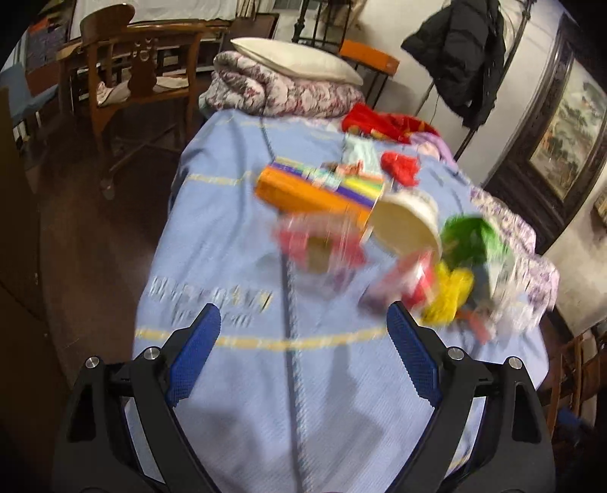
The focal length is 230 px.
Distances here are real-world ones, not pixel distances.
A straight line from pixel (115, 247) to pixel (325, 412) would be 87 cm long.
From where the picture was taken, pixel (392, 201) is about 20 cm away.
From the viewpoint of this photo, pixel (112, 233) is 66 cm away.
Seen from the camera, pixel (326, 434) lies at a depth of 10 cm.
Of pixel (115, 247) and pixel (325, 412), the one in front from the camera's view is pixel (325, 412).
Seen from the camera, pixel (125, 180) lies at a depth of 83 cm.
